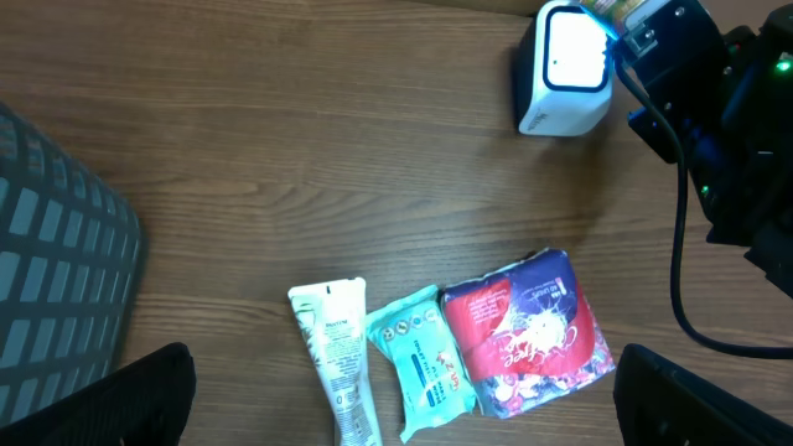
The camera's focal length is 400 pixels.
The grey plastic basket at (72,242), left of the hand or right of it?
Left
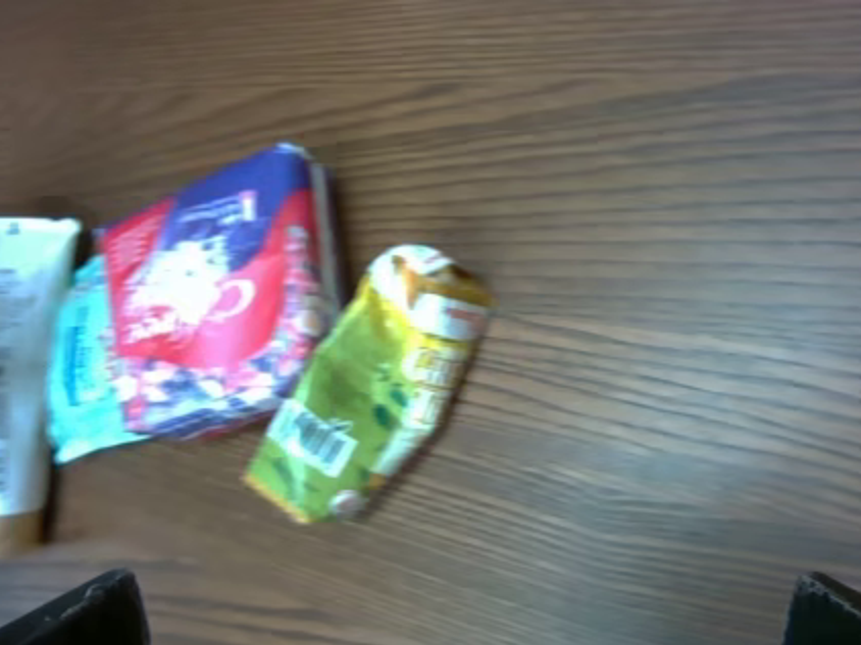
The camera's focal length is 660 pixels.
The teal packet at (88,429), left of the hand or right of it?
Left
